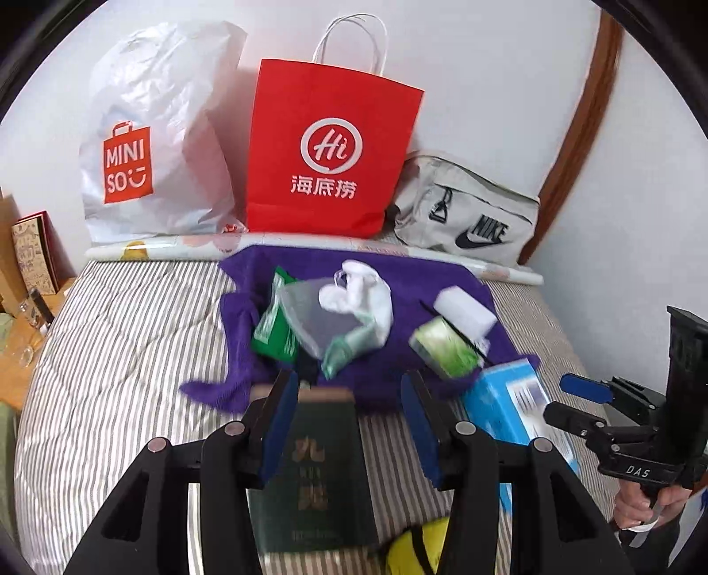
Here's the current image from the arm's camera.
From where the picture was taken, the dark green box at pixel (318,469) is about 15.0cm away.
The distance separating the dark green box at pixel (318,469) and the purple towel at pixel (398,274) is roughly 29.9cm.
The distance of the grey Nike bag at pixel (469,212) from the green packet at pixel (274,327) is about 37.2cm.
